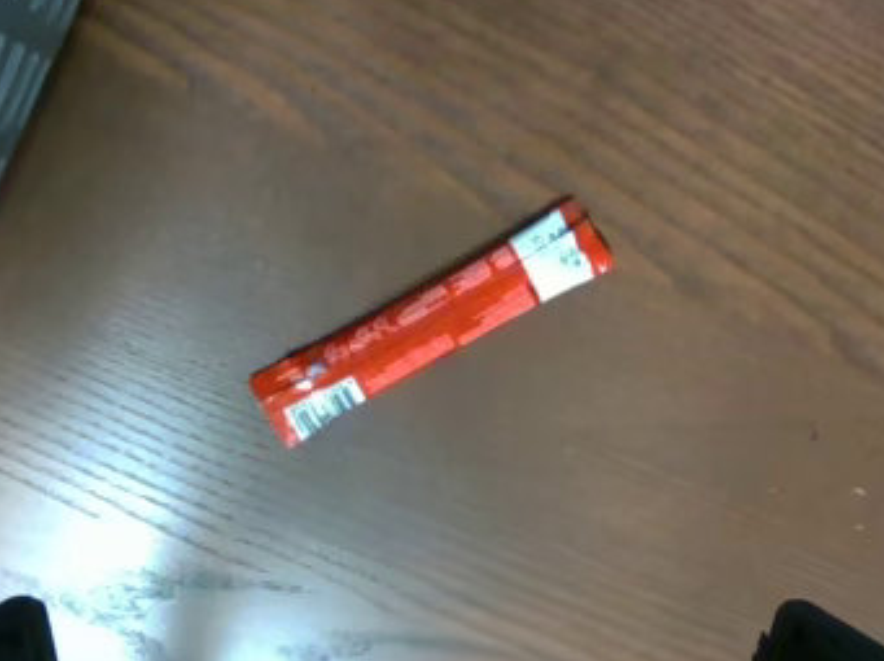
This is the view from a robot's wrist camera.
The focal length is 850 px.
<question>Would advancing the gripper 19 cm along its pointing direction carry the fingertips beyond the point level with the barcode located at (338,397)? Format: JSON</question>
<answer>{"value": false}</answer>
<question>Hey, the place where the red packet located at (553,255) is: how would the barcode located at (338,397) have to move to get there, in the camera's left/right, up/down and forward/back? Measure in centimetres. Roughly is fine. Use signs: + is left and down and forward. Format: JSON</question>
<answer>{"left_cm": -9, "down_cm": -6, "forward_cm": 0}</answer>
